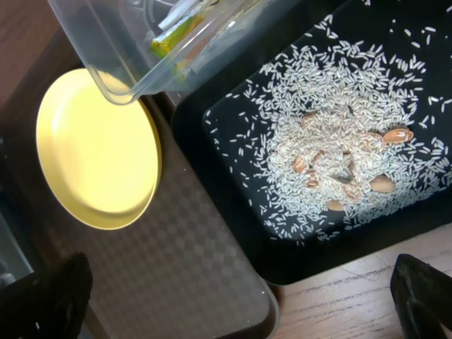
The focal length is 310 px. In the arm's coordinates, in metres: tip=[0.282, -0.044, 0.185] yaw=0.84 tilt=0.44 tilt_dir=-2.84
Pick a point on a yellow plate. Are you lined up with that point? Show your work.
Yellow plate: pixel (99, 146)
Going straight down, the gripper lands at: (320, 167)
Offset right in the image ≈ -0.259 m
Offset up in the image ≈ 0.003 m
Image right, in the arm's axes = (cos(yaw), sin(yaw)) = (cos(0.84), sin(0.84)) = (0.667, 0.745)
Image up, in the arm's axes = (-sin(yaw), cos(yaw)) = (-0.745, 0.667)
Move = offset right × image right + offset up × image up = -0.259 × (0.667, 0.745) + 0.003 × (-0.745, 0.667) = (-0.175, -0.191) m
Goal = tip + move = (0.282, -0.044) + (-0.175, -0.191) = (0.107, -0.235) m
Distance to move = √((-0.175)² + (-0.191)²) = 0.259 m
Lined up (within 0.02 m)? 0.259 ≥ 0.02, so no
